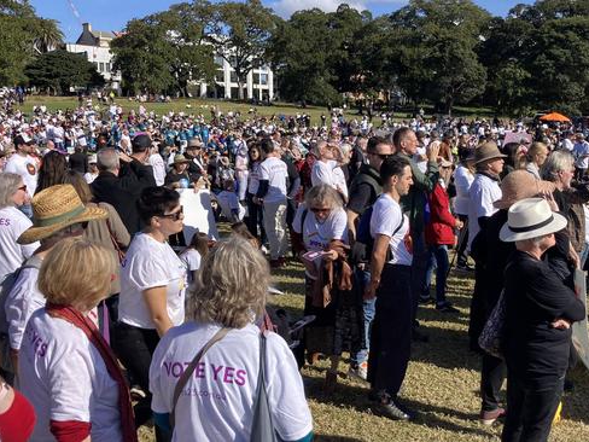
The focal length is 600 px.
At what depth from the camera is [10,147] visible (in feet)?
49.9

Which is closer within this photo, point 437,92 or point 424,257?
point 424,257

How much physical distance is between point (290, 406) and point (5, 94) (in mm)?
56759

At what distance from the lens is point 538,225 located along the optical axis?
329cm

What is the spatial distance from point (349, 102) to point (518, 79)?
22.0 metres

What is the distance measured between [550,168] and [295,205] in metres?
4.87

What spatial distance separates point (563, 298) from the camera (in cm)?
319

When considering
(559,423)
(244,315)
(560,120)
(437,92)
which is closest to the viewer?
(244,315)

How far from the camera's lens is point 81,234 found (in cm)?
347

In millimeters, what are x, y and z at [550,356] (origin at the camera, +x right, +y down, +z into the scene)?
(1426, 755, 3272)

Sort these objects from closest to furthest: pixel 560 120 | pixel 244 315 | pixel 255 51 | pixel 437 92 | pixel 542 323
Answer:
pixel 244 315
pixel 542 323
pixel 560 120
pixel 437 92
pixel 255 51

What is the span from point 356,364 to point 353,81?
6905 cm

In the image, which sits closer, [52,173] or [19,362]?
[19,362]

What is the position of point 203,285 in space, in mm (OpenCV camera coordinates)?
(-333, 237, 2234)

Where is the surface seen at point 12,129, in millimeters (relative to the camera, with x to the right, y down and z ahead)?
(-13583, -4403, 29938)

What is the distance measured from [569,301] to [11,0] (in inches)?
2838

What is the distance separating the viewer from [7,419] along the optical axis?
179cm

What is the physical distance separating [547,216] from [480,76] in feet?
199

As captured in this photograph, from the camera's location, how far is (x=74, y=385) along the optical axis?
90.0 inches

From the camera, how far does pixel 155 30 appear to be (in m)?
68.8

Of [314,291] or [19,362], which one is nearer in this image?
[19,362]

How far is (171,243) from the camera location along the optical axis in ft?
27.2

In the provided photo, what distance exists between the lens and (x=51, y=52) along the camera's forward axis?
73.9m
